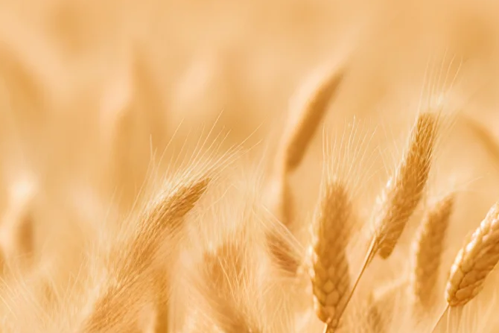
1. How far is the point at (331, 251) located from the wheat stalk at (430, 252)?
approx 11.3 cm
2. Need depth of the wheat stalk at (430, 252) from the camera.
Close to 78.4 cm.
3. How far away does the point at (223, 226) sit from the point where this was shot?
It's about 75.1 cm away.
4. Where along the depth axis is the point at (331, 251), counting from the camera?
It's about 68.5 cm away.
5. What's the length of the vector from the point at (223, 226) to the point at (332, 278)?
9.4 cm or so.
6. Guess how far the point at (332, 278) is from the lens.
Its depth is about 68.1 cm.
